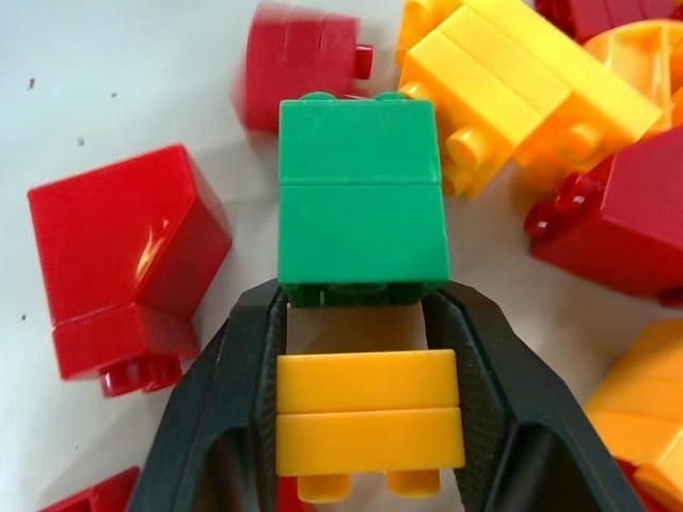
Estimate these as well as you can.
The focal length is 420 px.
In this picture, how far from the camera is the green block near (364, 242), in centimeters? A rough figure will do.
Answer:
Approx. 8 cm.
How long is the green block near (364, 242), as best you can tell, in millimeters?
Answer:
Approx. 42 mm.
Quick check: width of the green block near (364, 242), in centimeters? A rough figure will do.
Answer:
Approx. 3 cm.
